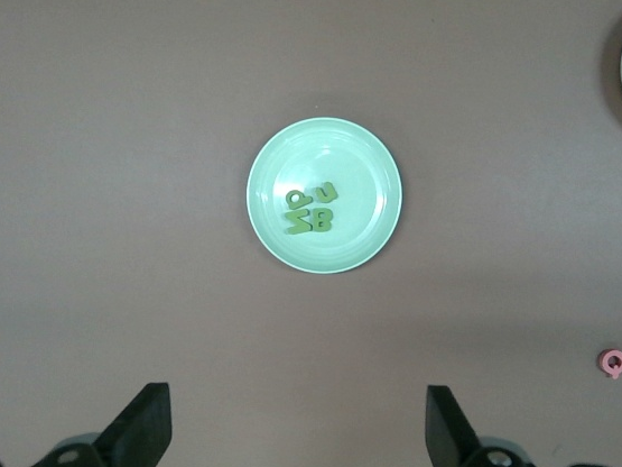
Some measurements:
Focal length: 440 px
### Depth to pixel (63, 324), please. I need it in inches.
Somewhere near 24.2 inches.

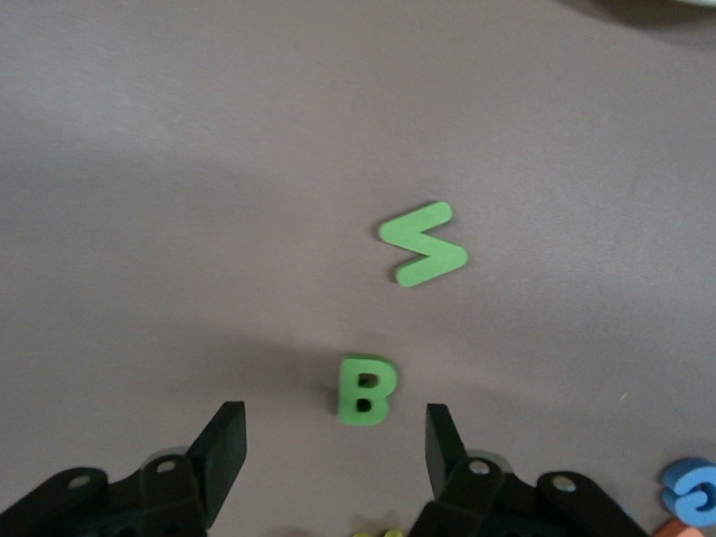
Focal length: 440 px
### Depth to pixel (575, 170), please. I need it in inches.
Somewhere near 7.4 inches.

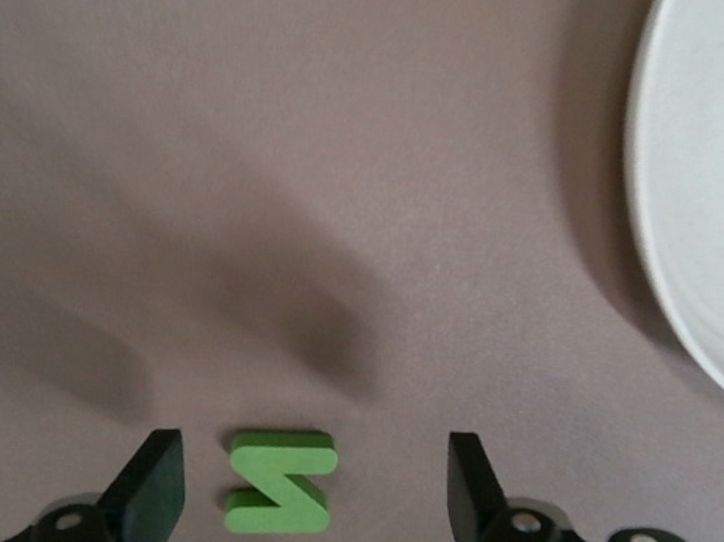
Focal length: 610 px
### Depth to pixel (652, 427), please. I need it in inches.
Somewhere near 8.4 inches.

